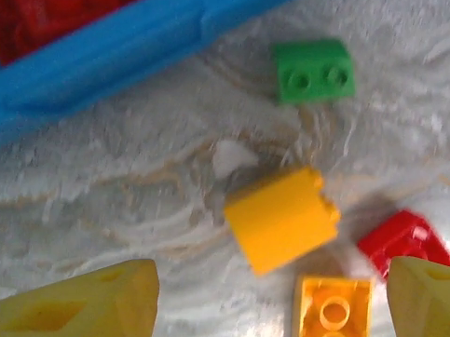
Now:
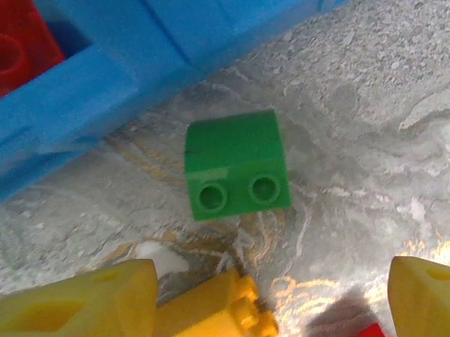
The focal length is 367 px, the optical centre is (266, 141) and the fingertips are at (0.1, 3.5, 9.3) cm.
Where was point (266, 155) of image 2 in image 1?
[340, 56]
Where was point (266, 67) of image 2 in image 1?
[327, 7]
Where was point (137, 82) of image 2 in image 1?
out of view
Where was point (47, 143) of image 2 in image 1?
[206, 17]
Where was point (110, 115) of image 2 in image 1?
[250, 1]
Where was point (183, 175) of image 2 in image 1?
[258, 86]
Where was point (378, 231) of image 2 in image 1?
[407, 139]
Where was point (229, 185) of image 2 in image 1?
[314, 73]
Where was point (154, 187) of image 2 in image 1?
[235, 94]
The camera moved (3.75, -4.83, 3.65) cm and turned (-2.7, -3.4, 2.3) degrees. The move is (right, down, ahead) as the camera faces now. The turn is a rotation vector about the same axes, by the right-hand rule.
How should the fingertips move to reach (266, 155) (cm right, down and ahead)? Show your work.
In image 1: (340, 56)
Lens distortion: small
Corrected for the turn = (340, 56) rotated by (2.7, 3.4, -2.3) degrees = (360, 33)
Parallax in y = 33 - 155 = -122 px
Pixels from centre = 33 - 141 = -108 px
Depth = (focal length · move down - pixels from centre · move ahead) / parallax = (367 · (-4.83) - (-108) · 3.65) / (-122) = (-1772.61 - (-394.2)) / (-122) = -1378.41 / (-122) = 11.3 cm
Right of the camera = (x - centre x) · depth / focal length = (266 - 266) · 11.3 / 367 = 0.0 cm
Down from the camera = (y - centre y) · depth / focal length = (155 - 141) · 11.3 / 367 = 0.4 cm
From the fingertips = (right, down, depth) - fingertips = (0.0, 0.4, 11.3) - (0.1, 3.5, 9.3) = (-0.1, -3.1, 2.0) cm
Between the fingers? no
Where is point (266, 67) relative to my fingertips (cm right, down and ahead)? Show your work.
In image 1: (327, 7)
Lens distortion: small
Corrected for the turn = (327, 7) rotated by (2.7, 3.4, -2.3) degrees = (345, -18)
Parallax in y = -18 - 67 = -85 px
Pixels from centre = -18 - 141 = -159 px
Depth = (focal length · move down - pixels from centre · move ahead) / parallax = (367 · (-4.83) - (-159) · 3.65) / (-85) = (-1772.61 - (-580.35)) / (-85) = -1192.26 / (-85) = 14.0 cm
Right of the camera = (x - centre x) · depth / focal length = (266 - 266) · 14.0 / 367 = 0.0 cm
Down from the camera = (y - centre y) · depth / focal length = (67 - 141) · 14.0 / 367 = -2.8 cm
From the fingertips = (right, down, depth) - fingertips = (0.0, -2.8, 14.0) - (0.1, 3.5, 9.3) = (-0.1, -6.3, 4.7) cm
Between the fingers? no
